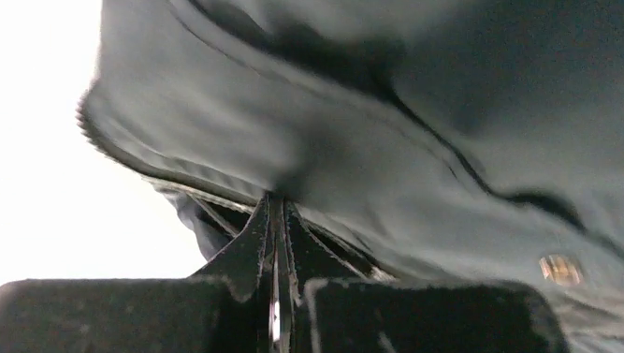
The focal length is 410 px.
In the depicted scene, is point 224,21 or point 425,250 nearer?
point 224,21

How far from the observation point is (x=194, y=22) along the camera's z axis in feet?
0.412

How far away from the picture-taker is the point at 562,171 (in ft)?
0.385

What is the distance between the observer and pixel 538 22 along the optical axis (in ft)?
0.296

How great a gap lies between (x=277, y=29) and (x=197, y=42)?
0.029 m

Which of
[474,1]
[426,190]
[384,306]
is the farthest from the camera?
[426,190]

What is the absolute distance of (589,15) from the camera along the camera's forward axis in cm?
8.5

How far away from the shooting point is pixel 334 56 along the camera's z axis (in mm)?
117

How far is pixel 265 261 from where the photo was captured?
89 mm

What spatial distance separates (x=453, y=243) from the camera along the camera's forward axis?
6.28 inches

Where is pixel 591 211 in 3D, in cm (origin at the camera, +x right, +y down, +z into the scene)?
(8.3, 1.0, 12.7)

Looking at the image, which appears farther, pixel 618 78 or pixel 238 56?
pixel 238 56

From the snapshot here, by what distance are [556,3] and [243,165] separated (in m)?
0.111

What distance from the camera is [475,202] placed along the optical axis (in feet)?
0.461

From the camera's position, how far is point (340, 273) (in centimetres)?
8.2

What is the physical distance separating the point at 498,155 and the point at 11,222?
2.704ft

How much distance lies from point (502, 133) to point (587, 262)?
0.211 feet

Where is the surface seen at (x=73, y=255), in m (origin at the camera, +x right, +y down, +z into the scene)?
(-0.447, 0.148, 0.727)

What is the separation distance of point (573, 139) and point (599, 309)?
3.55 inches

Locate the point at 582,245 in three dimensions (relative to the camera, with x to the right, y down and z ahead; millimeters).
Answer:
(88, 22, 139)

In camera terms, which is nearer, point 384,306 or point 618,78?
point 384,306

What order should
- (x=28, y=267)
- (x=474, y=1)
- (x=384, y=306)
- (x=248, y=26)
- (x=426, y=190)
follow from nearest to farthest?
(x=384, y=306) → (x=474, y=1) → (x=248, y=26) → (x=426, y=190) → (x=28, y=267)

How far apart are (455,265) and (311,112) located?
3.52 inches
